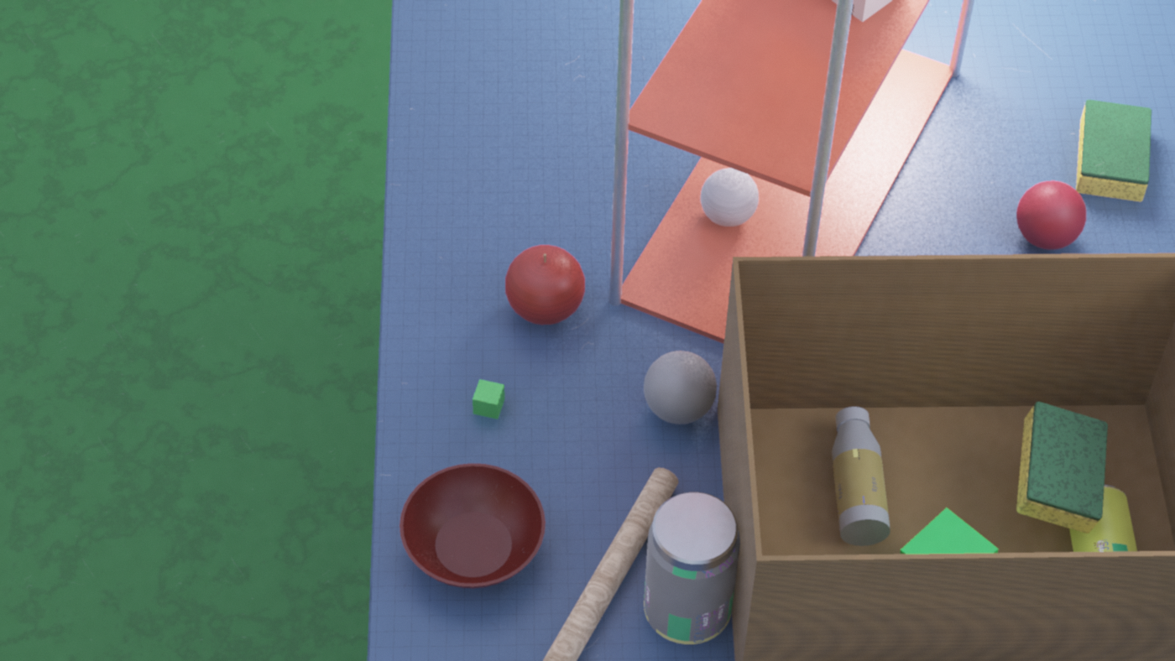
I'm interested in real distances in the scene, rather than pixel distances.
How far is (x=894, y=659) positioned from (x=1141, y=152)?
661mm

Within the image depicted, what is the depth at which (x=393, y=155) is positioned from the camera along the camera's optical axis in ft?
7.439

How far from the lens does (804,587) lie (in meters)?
1.762

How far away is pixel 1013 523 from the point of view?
200.9cm

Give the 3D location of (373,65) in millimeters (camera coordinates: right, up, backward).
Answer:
(-303, 376, -3200)

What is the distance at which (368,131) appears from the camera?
3124 millimetres

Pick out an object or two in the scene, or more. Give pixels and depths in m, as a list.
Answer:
- ball [680,387]: 2.024 m
- bottle [859,480]: 1.983 m

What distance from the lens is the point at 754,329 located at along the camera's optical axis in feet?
6.510

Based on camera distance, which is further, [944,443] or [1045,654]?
[944,443]

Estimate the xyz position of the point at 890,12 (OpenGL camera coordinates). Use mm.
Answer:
(274, 288, -2044)

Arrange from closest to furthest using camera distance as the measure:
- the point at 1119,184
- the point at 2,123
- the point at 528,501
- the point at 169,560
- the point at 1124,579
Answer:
the point at 1124,579
the point at 528,501
the point at 1119,184
the point at 169,560
the point at 2,123

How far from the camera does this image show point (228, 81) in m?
3.177

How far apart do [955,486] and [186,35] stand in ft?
5.261

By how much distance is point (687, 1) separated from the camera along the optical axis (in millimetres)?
2406

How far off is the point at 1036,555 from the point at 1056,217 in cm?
51.6

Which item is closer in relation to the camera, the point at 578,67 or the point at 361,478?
the point at 578,67

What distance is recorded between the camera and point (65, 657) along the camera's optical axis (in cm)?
261.9

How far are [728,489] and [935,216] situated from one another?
1.371 ft
